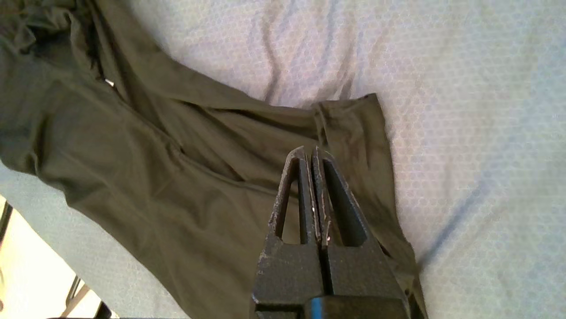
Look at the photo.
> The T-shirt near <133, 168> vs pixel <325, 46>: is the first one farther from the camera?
Yes.
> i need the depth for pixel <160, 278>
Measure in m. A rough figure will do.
0.32 m.
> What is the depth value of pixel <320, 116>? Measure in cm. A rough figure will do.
26 cm.
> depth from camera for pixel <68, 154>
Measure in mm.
366 mm.
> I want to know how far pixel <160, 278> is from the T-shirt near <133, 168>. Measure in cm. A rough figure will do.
13 cm.
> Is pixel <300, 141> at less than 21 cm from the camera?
No.
